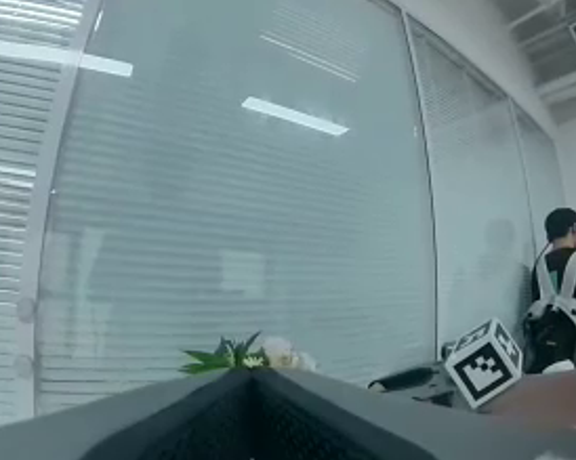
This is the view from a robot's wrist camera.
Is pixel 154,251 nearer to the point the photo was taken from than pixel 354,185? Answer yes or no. Yes
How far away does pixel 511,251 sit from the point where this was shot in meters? Approx. 1.407 metres
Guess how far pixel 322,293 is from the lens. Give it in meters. Approx. 0.760 metres
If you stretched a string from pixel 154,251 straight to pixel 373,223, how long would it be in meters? Approx. 0.584 metres
